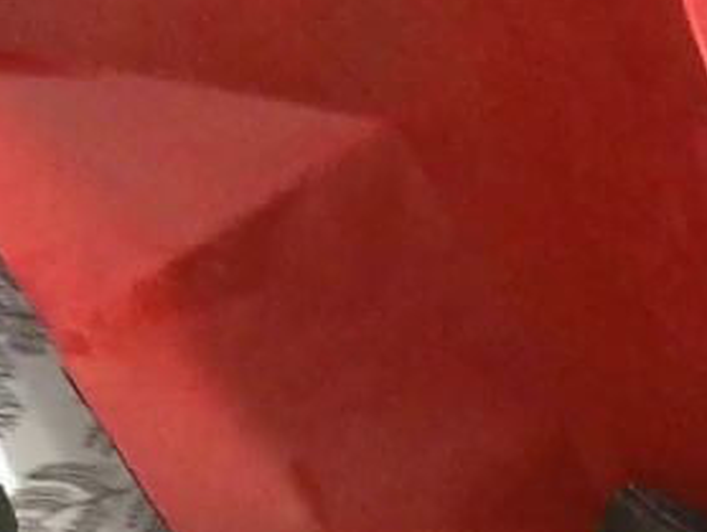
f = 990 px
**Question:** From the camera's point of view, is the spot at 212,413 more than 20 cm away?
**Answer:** No

